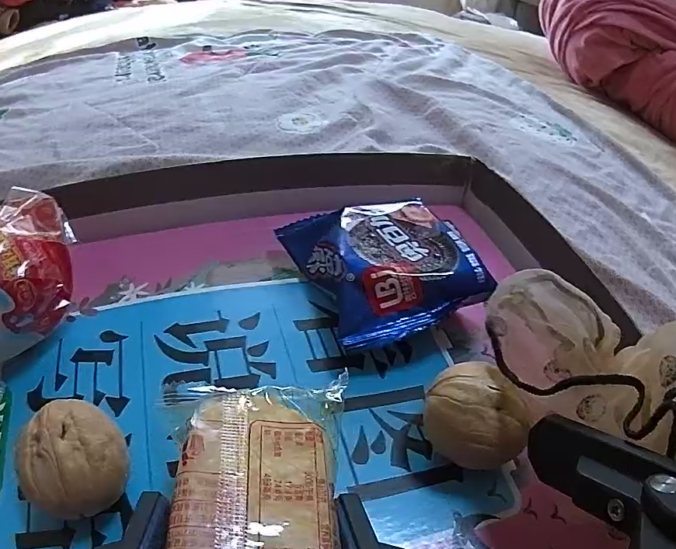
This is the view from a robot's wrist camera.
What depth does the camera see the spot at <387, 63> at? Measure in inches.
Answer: approx. 19.9in
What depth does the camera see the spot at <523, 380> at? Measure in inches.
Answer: approx. 4.9in
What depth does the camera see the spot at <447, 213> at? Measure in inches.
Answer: approx. 9.9in
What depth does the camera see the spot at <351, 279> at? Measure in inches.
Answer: approx. 6.6in
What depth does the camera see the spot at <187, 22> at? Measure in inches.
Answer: approx. 32.7in
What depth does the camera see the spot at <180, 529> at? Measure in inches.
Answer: approx. 3.4in
